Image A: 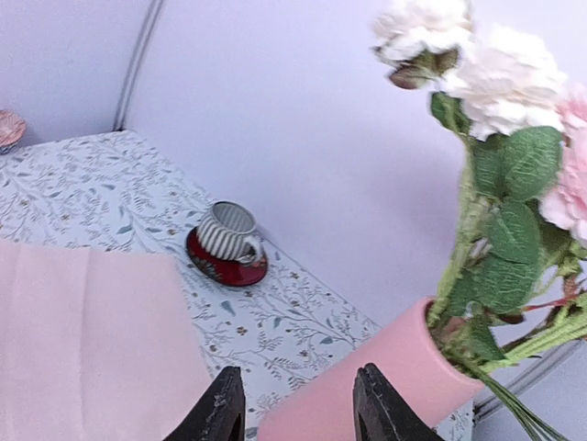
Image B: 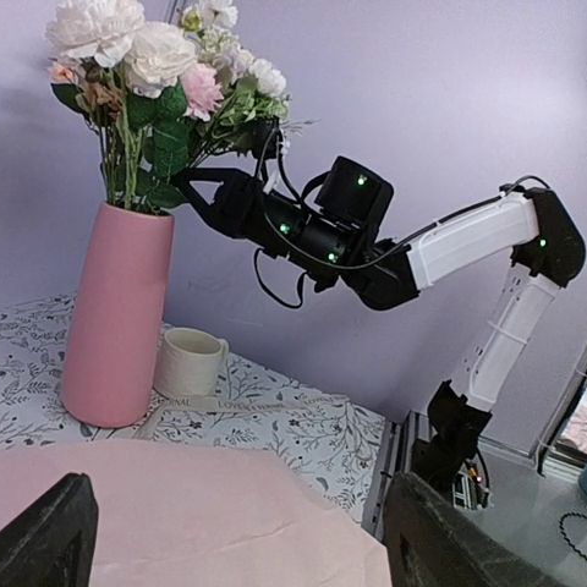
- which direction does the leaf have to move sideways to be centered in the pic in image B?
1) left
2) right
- 2
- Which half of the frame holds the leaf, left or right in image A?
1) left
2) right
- 2
